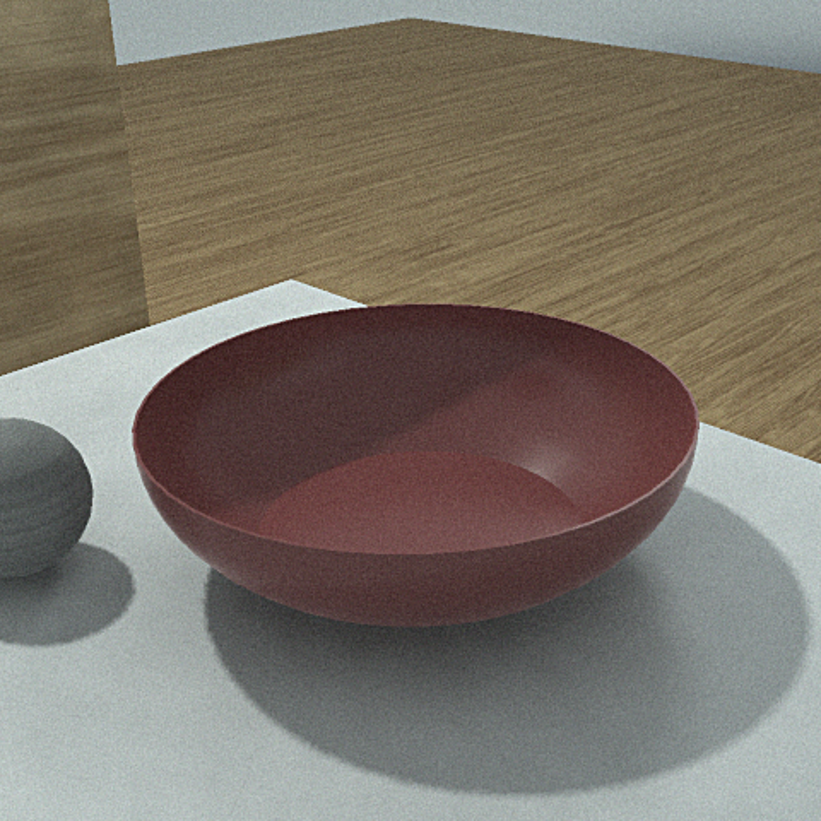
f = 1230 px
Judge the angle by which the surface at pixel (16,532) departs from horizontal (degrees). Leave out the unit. 88
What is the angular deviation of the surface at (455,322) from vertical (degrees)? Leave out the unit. 8
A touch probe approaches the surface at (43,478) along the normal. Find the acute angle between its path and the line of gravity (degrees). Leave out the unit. 57
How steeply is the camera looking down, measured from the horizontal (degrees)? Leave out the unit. 26
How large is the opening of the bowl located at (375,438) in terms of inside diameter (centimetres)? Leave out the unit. 23.2
